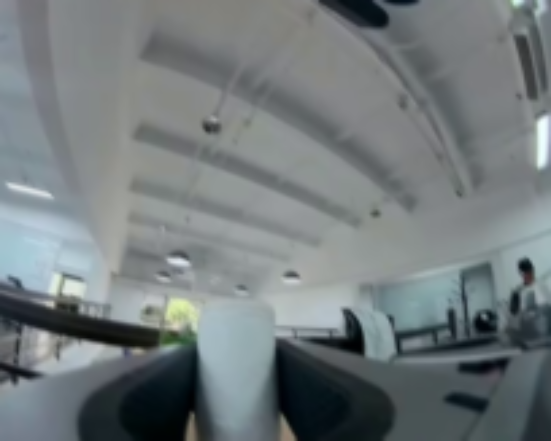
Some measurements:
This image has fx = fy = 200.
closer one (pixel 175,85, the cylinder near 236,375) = cylinder near 236,375
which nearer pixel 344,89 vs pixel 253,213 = pixel 344,89
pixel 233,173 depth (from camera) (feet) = 12
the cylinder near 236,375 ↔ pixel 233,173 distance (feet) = 12
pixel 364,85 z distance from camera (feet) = 7
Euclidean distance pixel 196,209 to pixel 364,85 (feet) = 12
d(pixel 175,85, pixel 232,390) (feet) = 10
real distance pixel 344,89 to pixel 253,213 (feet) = 11
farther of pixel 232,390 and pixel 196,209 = pixel 196,209
